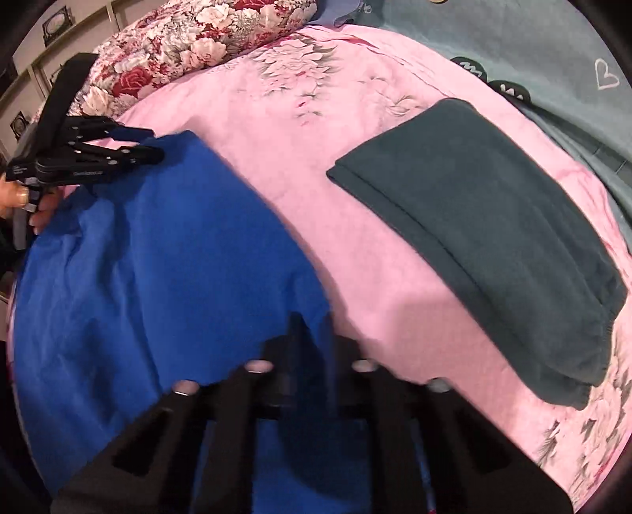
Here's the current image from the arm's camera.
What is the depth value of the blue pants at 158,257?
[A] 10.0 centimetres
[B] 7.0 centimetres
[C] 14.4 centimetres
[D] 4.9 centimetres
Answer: [C] 14.4 centimetres
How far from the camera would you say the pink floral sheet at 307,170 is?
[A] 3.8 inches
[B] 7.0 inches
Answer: [B] 7.0 inches
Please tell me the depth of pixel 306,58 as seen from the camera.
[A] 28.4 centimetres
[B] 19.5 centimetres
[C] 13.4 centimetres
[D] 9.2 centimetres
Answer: [A] 28.4 centimetres
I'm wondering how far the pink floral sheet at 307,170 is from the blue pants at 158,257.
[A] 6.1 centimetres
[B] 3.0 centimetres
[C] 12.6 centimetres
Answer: [C] 12.6 centimetres
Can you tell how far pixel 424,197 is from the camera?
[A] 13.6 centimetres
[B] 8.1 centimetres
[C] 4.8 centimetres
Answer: [A] 13.6 centimetres
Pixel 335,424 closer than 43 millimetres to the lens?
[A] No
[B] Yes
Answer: [A] No
